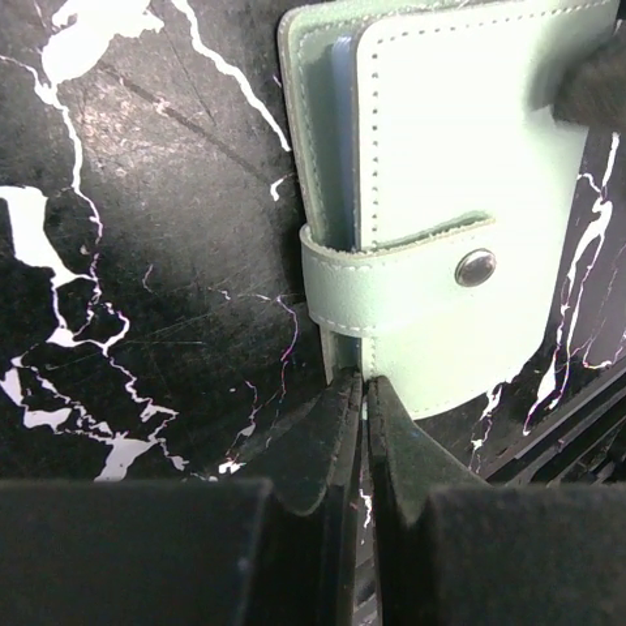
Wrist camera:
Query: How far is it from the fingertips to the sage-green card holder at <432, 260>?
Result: It measures 4.2 centimetres.
